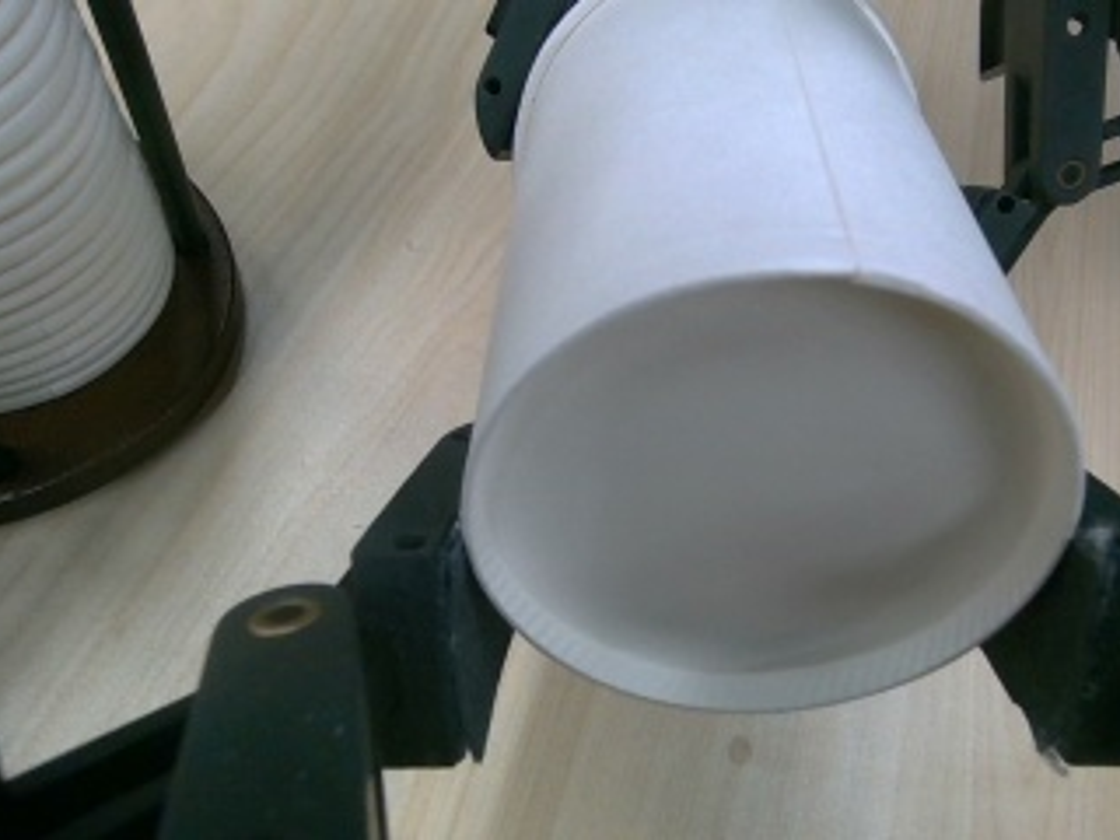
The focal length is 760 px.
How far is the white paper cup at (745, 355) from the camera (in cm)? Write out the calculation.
Real size ≈ 4.8 cm
Edge pixels: (491, 355), (1041, 355)
Size in pixels = 1041 - 491 = 550 px
Depth = focal length * real size / size in pixels = 760 * 4.8 / 550 = 6.6 cm
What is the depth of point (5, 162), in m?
0.12
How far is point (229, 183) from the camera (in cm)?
20.8
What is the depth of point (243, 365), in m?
0.19
